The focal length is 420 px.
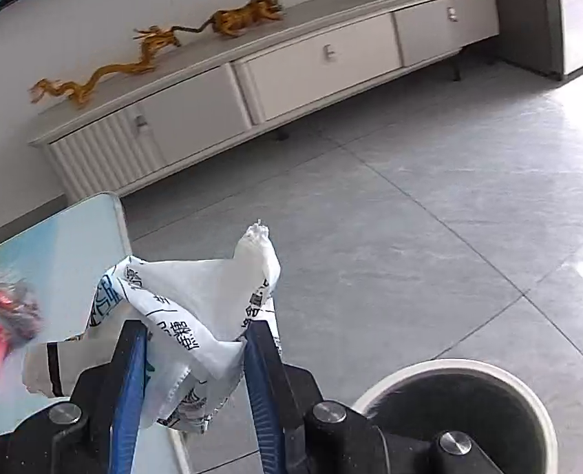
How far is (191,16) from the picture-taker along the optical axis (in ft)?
4.160

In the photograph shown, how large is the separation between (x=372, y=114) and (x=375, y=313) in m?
0.890

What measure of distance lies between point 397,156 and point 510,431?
96.9cm

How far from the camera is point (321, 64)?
4.223 ft

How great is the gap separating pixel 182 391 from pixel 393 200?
3.434ft

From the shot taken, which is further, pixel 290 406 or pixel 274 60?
pixel 274 60

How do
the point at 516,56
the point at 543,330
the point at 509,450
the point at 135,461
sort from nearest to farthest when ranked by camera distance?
the point at 135,461 < the point at 509,450 < the point at 543,330 < the point at 516,56

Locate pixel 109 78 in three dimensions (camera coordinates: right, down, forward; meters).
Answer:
(-0.578, -0.523, 1.222)

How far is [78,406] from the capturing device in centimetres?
7.7

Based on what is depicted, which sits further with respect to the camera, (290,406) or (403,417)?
(403,417)

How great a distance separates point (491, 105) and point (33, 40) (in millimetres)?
1593

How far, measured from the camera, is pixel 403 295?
0.864 meters

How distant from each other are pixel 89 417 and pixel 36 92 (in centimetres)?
131.3

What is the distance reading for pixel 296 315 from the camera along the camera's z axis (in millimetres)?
884

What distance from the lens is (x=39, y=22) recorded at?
1.051 metres

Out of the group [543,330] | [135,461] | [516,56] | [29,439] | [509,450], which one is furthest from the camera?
[516,56]

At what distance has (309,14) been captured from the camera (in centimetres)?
126.3

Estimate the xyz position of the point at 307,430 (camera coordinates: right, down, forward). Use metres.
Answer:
(0.005, 0.039, 0.081)

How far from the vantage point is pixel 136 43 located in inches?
48.35

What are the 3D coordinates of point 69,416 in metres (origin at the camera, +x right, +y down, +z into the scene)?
(-0.043, 0.037, 0.071)

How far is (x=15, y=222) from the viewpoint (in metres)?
1.379

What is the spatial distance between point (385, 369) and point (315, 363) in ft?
0.440

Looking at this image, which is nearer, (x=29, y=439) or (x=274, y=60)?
(x=29, y=439)
